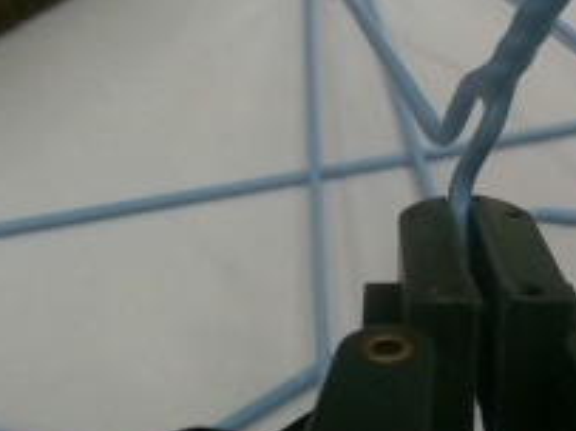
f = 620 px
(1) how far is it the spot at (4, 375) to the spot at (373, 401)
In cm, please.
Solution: 20.1
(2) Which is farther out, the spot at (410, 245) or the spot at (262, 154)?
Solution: spot at (262, 154)
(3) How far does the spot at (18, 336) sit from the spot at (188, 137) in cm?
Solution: 9.7
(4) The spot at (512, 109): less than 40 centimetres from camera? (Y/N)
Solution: Y
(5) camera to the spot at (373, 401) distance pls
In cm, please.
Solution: 6.1
